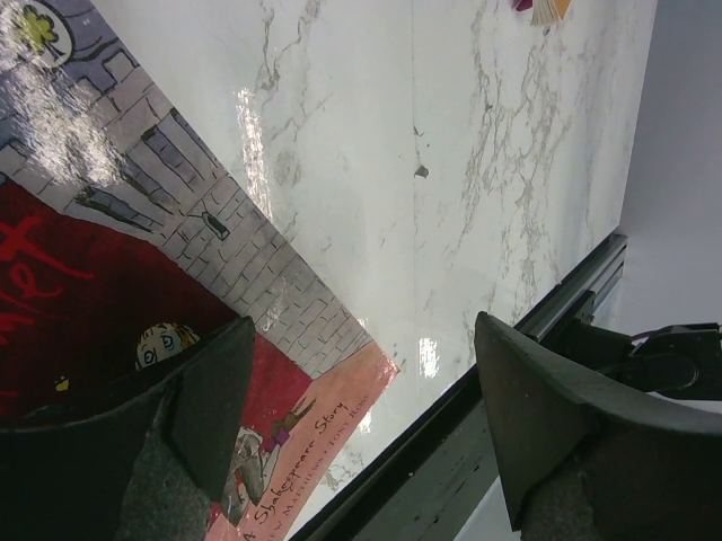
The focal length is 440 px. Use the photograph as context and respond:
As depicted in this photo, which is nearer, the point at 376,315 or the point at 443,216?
the point at 376,315

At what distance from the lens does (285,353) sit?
16.7 cm

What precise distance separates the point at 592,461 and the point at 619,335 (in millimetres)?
446

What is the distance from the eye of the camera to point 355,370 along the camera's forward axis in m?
0.196

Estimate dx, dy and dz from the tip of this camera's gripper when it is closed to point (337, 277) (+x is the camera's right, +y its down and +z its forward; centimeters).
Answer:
(-1.1, -1.6, 4.3)

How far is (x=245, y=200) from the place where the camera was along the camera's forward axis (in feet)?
0.458

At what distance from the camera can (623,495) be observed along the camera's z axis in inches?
2.48

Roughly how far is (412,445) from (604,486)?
9.43 inches

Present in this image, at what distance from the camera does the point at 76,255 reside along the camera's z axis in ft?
0.353

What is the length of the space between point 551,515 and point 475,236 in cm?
21.4

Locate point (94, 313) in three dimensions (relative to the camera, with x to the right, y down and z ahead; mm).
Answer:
(-71, 11, 114)

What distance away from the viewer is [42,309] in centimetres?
10.5

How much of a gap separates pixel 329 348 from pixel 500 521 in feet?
1.292

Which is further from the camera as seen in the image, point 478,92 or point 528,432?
point 478,92

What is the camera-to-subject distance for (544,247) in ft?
1.303

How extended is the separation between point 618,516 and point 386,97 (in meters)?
0.171

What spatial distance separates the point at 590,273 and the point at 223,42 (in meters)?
0.530

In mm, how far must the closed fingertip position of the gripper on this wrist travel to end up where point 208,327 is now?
50

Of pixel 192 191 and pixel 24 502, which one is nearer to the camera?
pixel 24 502

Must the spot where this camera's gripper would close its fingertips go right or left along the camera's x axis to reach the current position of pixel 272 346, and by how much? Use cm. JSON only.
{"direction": "left", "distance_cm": 3.3}

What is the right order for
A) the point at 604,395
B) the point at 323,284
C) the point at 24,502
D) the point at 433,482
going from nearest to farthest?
the point at 24,502, the point at 604,395, the point at 323,284, the point at 433,482

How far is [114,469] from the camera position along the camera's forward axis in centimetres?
6.8

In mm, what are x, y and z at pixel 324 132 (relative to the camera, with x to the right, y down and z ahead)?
(-16, -54, 169)

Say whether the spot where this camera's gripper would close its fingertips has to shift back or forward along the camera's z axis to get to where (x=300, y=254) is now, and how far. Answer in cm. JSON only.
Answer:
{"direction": "forward", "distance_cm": 2.3}

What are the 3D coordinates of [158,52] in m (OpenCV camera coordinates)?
(-0.056, -0.059, 0.118)

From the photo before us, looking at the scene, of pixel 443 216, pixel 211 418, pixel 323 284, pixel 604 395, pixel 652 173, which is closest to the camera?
pixel 604 395

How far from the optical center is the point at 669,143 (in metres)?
0.618
